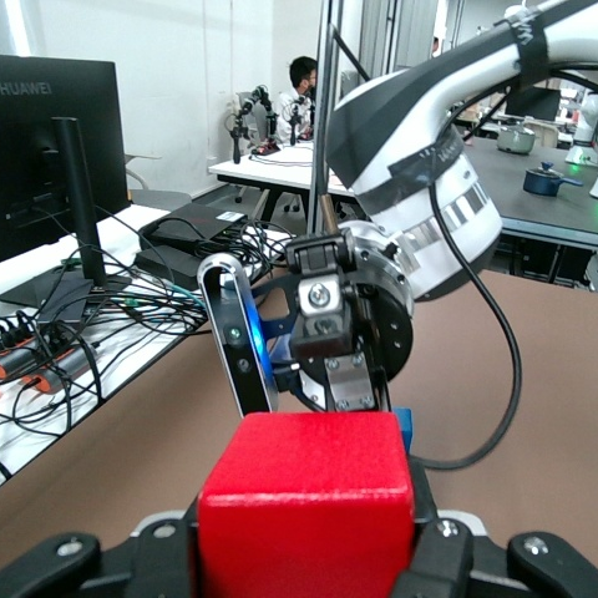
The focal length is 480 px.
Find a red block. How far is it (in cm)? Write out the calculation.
Pixel: (308, 498)
Edge pixels: (198, 505), (412, 505)
Size in the image = 412 - 198 = 214 px
Actual size ≈ 4.9 cm
Distance = focal length × actual size / size in the image = 480 × 4.9 / 214 = 11.0 cm
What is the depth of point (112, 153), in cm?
110.3
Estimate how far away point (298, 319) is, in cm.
29.0
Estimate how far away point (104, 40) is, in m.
2.989
